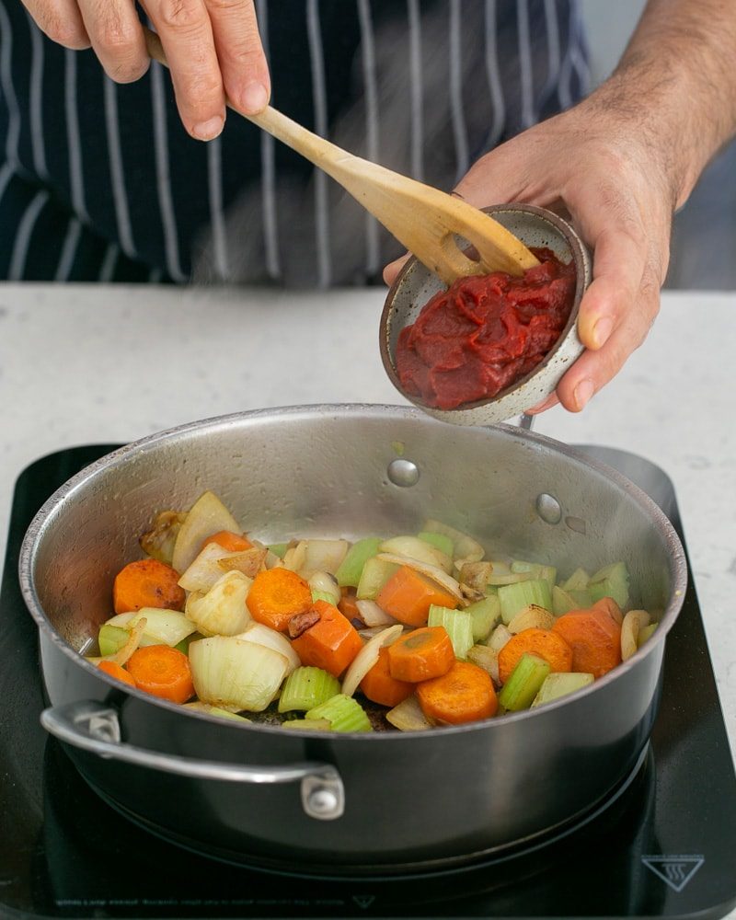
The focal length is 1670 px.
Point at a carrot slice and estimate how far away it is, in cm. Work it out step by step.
Pixel: (537, 648)
Endpoints: (499, 655), (569, 647)
Apparent size = sqrt((569 - 499)**2 + (655 - 647)**2) = 70 px
Physical size ~ 2.9 cm
Distance from the camera = focal length * physical size / apparent size = 1670 * 2.9 / 70 = 69.2 cm
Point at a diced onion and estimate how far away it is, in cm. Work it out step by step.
Pixel: (235, 672)
Endpoints: (189, 662), (281, 683)
Apparent size = sqrt((281 - 189)**2 + (683 - 662)**2) = 94 px
Physical size ~ 3.8 cm
Distance from the camera = focal length * physical size / apparent size = 1670 * 3.8 / 94 = 67.5 cm
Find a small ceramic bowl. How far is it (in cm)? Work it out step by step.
Pixel: (430, 285)
Endpoints: (415, 405), (573, 230)
Apparent size = sqrt((573 - 415)**2 + (405 - 230)**2) = 236 px
Physical size ~ 10.1 cm
Distance from the camera = focal length * physical size / apparent size = 1670 * 10.1 / 236 = 71.5 cm
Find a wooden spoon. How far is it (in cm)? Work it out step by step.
Pixel: (401, 202)
Endpoints: (147, 48), (520, 274)
Apparent size = sqrt((520 - 147)**2 + (274 - 48)**2) = 436 px
Physical size ~ 18.2 cm
Distance from the camera = focal length * physical size / apparent size = 1670 * 18.2 / 436 = 69.7 cm
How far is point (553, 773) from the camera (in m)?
0.595
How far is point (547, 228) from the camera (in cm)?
72.2
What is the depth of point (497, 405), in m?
0.675
